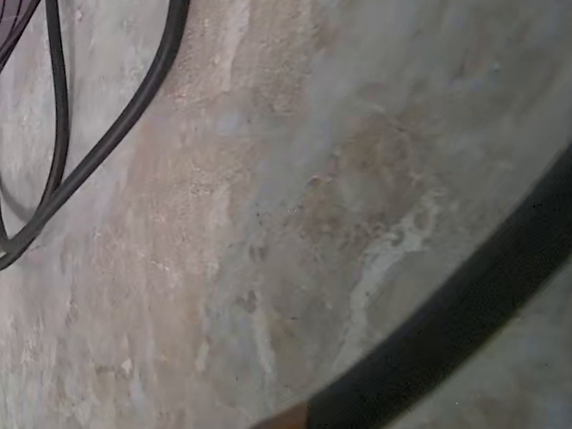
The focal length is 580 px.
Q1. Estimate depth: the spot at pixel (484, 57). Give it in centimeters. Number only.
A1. 13.5

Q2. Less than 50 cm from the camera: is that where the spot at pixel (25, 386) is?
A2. Yes.

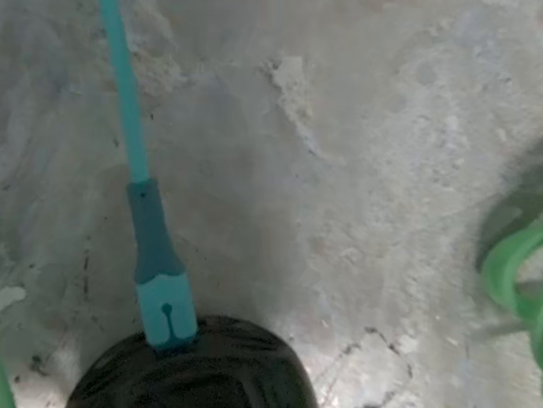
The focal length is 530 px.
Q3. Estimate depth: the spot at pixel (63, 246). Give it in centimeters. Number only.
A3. 11.6

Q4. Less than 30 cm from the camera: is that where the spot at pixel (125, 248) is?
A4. Yes.

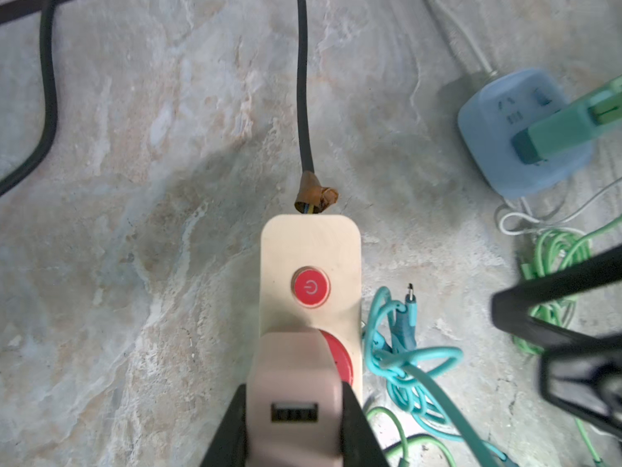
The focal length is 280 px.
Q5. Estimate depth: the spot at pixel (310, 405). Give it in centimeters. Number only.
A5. 7.3

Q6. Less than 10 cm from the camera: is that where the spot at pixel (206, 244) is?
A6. No.

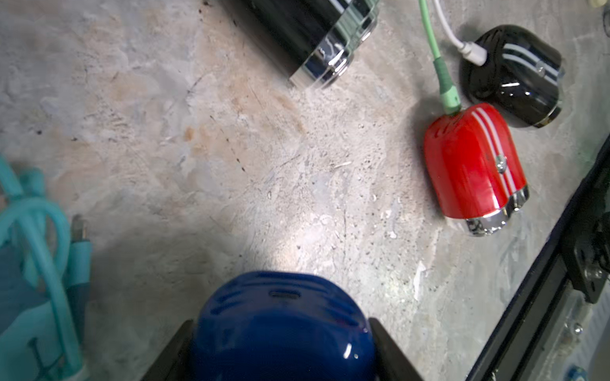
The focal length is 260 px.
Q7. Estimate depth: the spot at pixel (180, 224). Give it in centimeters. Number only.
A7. 10.9

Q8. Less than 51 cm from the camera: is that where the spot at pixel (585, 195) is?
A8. Yes.

